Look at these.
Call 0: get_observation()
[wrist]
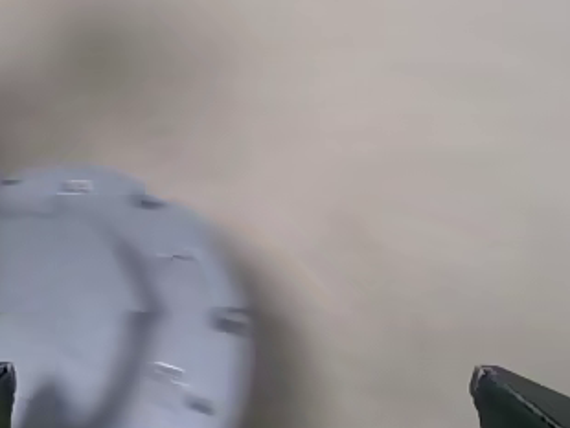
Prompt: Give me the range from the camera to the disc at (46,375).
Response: 4.4 inches

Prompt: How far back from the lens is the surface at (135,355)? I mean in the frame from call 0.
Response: 4.6 inches

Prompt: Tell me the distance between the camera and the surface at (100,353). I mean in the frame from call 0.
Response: 4.5 inches

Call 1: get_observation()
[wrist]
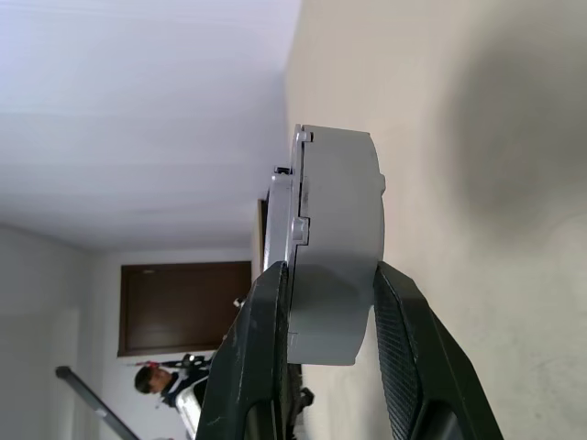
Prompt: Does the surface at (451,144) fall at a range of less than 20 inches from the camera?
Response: yes

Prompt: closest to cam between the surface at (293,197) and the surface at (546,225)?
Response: the surface at (293,197)

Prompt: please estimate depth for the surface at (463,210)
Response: 7.7 inches

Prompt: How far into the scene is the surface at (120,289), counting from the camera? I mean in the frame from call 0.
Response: 4.8 inches

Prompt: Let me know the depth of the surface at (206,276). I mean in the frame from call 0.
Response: 5.0 inches

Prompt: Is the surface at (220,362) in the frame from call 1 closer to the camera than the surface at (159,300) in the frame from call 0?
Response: yes

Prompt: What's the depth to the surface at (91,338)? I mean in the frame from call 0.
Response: 4.6 inches

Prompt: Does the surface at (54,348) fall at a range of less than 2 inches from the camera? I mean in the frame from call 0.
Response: no

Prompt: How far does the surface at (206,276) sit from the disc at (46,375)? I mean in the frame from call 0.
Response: 1.3 inches

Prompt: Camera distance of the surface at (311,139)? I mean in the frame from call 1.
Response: 4.3 inches

